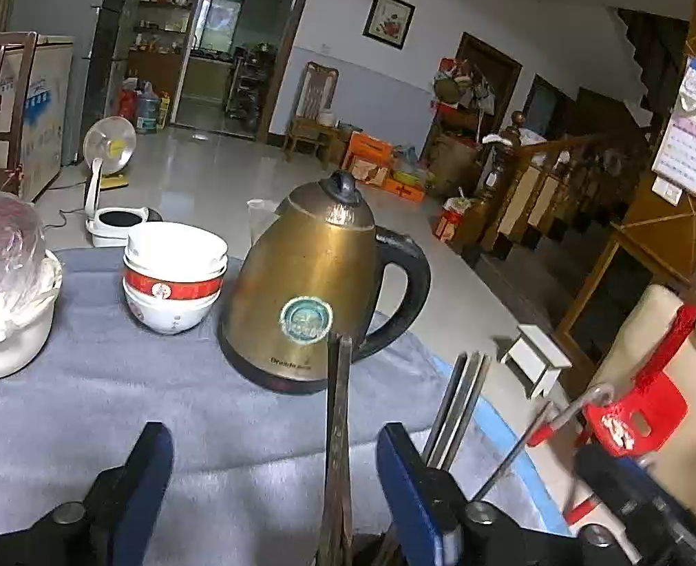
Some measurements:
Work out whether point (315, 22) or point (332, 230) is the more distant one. I'd go with point (315, 22).
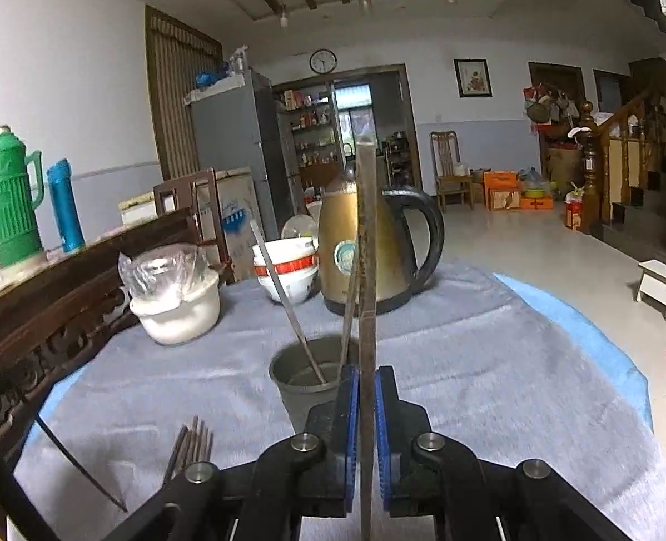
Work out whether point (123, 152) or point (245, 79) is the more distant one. I'd go with point (245, 79).
